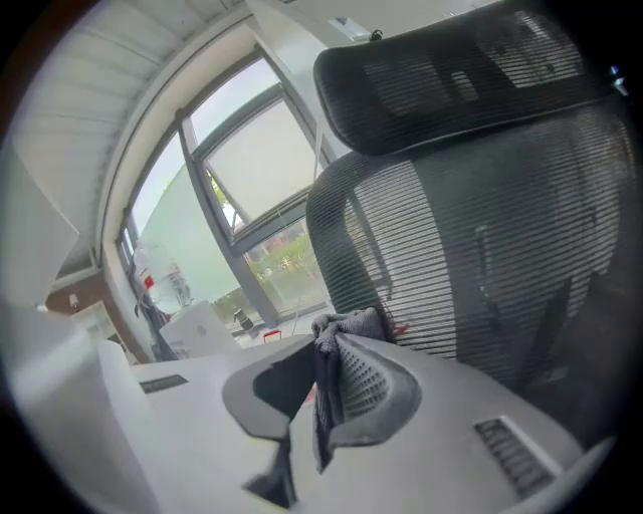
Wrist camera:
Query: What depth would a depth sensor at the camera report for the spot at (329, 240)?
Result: Around 172 millimeters.
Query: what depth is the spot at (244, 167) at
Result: Estimated at 982 millimeters.
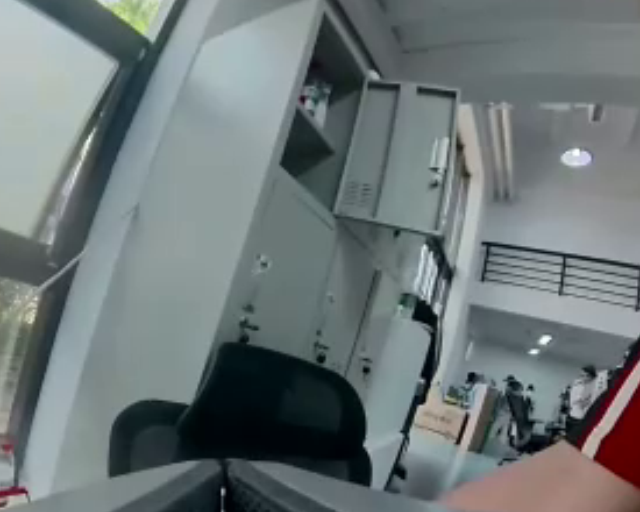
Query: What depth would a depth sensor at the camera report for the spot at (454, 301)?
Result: Around 6003 millimeters.
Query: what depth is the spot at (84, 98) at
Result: Estimated at 1026 millimeters.
